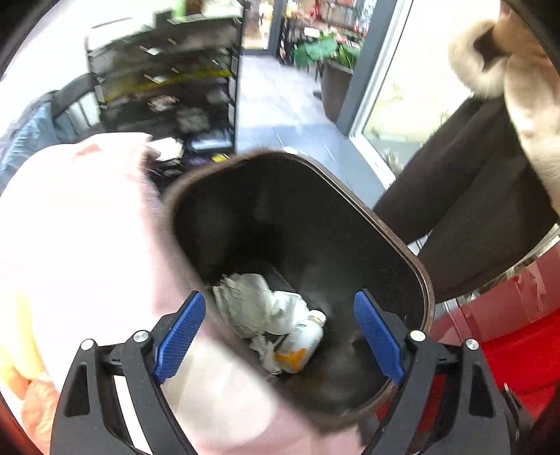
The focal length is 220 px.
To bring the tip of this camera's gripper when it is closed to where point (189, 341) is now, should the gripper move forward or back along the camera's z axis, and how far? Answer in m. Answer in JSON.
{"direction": "back", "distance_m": 0.044}

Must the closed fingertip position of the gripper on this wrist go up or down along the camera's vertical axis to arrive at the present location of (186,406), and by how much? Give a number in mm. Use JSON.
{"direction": "down", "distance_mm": 56}

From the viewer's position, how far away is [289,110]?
70.19 inches

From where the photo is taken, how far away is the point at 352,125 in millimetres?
1339

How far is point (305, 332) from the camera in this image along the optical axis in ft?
1.25

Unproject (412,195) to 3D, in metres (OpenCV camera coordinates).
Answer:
(0.322, -0.095, 0.448)

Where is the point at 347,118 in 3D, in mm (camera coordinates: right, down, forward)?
(480, -831, 1339)

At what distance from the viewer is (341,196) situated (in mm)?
251

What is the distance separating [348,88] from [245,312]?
164.2 centimetres

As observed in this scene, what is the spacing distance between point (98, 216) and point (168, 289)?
0.08m

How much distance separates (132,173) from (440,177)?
0.54 metres

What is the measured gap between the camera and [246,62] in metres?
2.67

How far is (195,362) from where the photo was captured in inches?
3.92

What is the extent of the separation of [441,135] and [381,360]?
0.49 metres

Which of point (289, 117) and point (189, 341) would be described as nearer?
point (189, 341)

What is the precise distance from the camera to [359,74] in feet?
3.39

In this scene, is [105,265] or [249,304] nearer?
[105,265]

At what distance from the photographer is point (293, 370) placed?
13.55 inches

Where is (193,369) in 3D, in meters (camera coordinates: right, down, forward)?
(-0.049, 0.075, 0.095)

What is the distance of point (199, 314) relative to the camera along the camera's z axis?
0.337ft

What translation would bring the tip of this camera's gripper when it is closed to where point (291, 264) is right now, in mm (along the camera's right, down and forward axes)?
(22, 27, 308)

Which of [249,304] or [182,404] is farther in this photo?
[249,304]

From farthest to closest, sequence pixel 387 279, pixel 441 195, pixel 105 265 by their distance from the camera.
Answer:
pixel 441 195 → pixel 387 279 → pixel 105 265

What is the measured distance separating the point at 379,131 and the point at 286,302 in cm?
149.8

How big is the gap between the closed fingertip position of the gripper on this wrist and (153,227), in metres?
0.13

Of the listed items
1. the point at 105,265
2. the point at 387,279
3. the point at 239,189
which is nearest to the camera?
the point at 105,265

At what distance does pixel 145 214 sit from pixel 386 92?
152.5 cm
